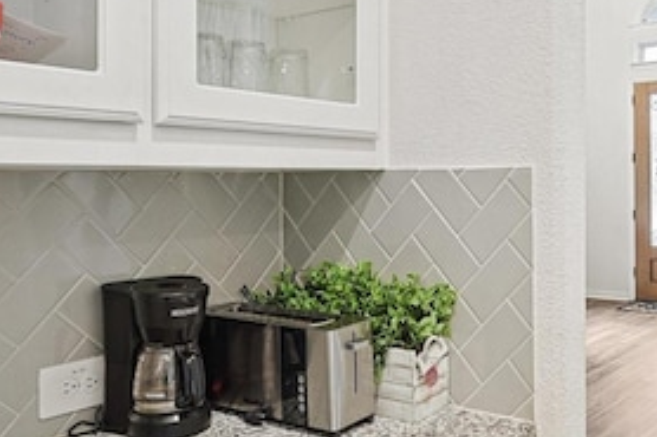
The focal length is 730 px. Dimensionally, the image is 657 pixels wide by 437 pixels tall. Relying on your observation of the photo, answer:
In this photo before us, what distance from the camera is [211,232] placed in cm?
163

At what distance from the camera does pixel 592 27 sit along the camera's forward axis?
23.4 ft

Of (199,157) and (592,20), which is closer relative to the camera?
(199,157)

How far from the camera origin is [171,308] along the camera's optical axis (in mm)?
1340

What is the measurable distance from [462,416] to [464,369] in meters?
0.09

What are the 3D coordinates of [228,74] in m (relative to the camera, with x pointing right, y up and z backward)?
(-0.15, 0.24, -1.23)

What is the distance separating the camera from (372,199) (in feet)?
5.06

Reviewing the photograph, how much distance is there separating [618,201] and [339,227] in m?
6.30

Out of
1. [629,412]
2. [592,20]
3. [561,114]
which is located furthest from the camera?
[592,20]

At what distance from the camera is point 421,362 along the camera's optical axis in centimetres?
136

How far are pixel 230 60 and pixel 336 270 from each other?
50 cm

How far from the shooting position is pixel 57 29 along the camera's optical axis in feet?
3.44

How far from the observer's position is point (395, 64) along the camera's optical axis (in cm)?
146

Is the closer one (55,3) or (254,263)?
(55,3)

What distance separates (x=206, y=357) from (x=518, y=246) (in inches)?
25.6

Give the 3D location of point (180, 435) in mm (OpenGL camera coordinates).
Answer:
(-239, -369, -1365)

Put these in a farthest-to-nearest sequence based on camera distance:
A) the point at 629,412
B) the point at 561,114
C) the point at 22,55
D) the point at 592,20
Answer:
the point at 592,20 > the point at 629,412 > the point at 561,114 > the point at 22,55

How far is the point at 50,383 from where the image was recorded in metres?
1.40

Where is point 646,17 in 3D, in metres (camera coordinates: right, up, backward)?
(3.17, 2.01, -6.78)

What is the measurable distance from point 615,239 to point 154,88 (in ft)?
22.6

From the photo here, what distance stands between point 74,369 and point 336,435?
1.57 feet

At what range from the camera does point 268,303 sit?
161 cm

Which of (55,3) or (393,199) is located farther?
(393,199)
